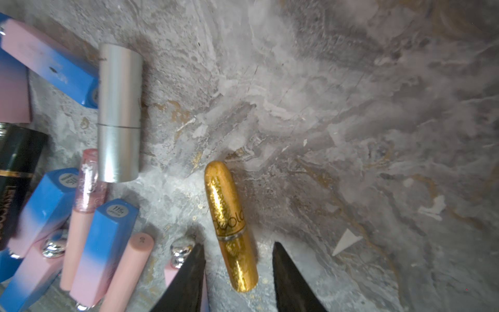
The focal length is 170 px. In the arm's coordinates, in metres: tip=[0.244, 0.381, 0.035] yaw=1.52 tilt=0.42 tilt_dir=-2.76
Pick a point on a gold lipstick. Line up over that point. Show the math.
Gold lipstick: pixel (229, 224)
Where the gripper would land: (242, 250)
Error right in the image ≈ -0.008 m
Error up in the image ≈ 0.014 m
Image right, in the arm's axes = (cos(yaw), sin(yaw)) = (cos(1.52), sin(1.52)) = (0.051, 0.999)
Image up, in the arm's axes = (-sin(yaw), cos(yaw)) = (-0.999, 0.051)
Move = error right × image right + error up × image up = -0.008 × (0.051, 0.999) + 0.014 × (-0.999, 0.051) = (-0.014, -0.007) m
Target = tip + move = (0.244, 0.381) + (-0.014, -0.007) = (0.230, 0.374) m
Length of the move = √((-0.014)² + (-0.007)²) = 0.016 m
Lined up already (within 0.02 m)? 0.016 < 0.02, so yes
